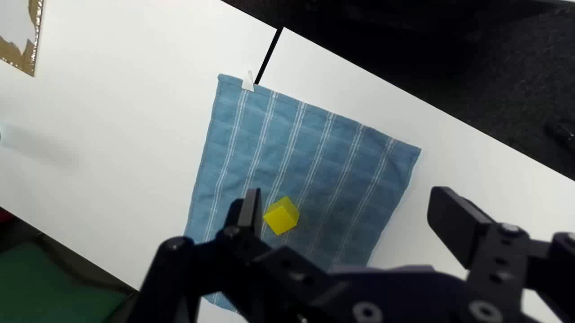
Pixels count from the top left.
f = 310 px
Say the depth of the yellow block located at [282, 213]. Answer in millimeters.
597 millimeters
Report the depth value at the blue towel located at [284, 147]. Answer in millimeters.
603 millimeters
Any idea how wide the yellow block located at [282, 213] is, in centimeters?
6 centimeters
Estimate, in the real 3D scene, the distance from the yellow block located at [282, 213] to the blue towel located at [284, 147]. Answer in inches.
5 inches
